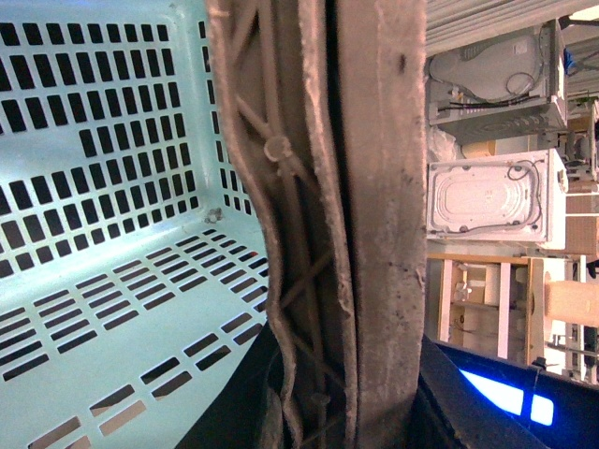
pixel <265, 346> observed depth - 0.079 m
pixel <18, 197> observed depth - 0.271 m
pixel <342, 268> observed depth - 0.068 m
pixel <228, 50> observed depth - 0.066 m
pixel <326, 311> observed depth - 0.072 m
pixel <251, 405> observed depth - 0.065 m
